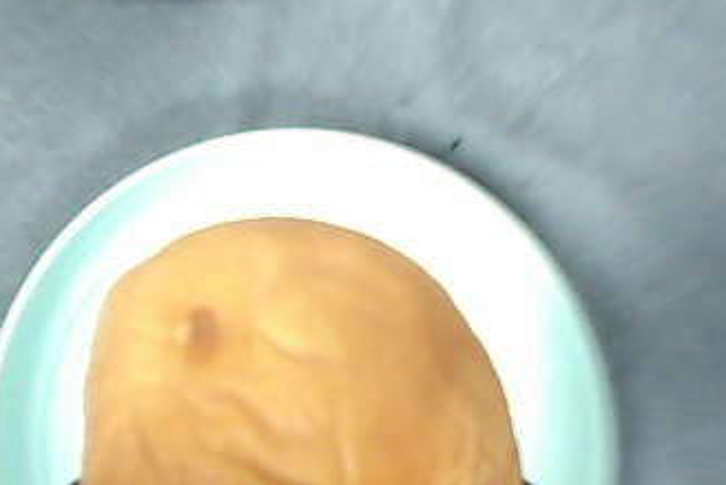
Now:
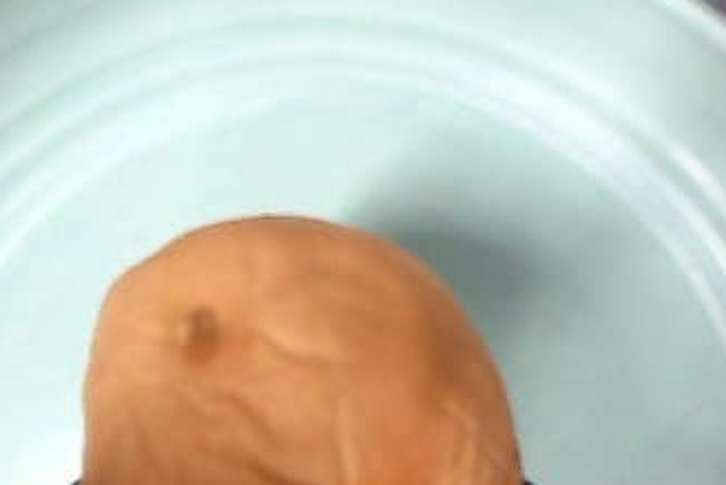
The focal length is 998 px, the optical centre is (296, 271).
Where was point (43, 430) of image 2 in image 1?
hidden
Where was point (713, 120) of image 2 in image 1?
[518, 278]
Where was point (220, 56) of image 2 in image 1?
[290, 200]
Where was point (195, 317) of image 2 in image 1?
moved
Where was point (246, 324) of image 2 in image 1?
moved
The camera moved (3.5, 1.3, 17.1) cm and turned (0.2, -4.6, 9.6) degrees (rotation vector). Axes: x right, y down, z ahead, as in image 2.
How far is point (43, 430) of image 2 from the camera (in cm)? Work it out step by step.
Match in image 1: hidden, so can't triangulate
Depth by eye ≈ 17.5 cm
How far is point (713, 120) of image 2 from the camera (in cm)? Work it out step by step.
Match in image 1: (518, 278)
Lens distortion: small
Without the rotation = (518, 278) rotated by (-0.2, 4.6, -9.6) degrees = (602, 237)
Parallax in y = 237 - 120 = 117 px
Pixels from centre = 237 - 271 = -34 px
Depth = (focal length * move down - pixels from centre * move ahead) / parallax = (998 * 1.3 - (-34) * 17.1) / 117 = (1297.4 - (-581.4)) / 117 = 1878.8 / 117 = 16.1 cm
